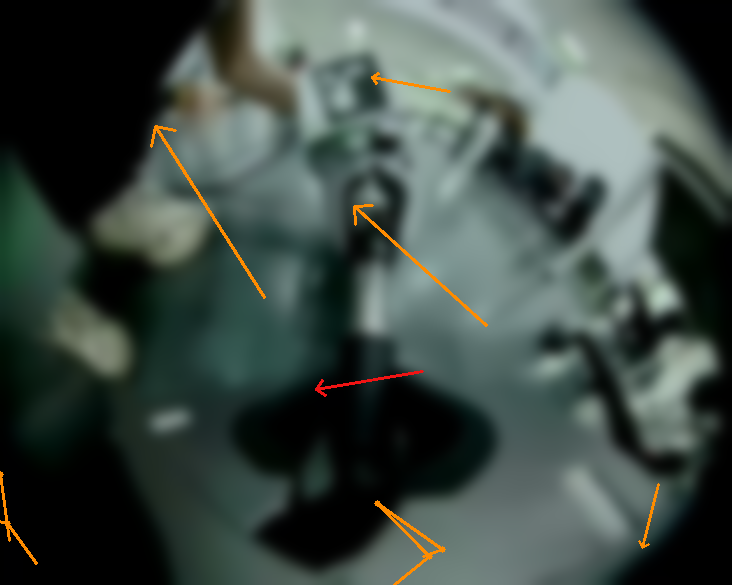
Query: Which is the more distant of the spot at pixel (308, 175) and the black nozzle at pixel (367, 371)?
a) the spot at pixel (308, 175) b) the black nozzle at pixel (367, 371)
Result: a)
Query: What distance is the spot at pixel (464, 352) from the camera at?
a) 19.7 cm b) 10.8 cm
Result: a)
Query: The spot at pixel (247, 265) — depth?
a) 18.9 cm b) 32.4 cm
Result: a)
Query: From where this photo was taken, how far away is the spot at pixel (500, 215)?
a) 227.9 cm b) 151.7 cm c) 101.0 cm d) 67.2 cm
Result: d)
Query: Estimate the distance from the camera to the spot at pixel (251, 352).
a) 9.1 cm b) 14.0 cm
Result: b)
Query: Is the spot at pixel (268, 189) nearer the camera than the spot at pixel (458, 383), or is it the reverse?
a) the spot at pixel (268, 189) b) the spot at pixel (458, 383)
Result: b)
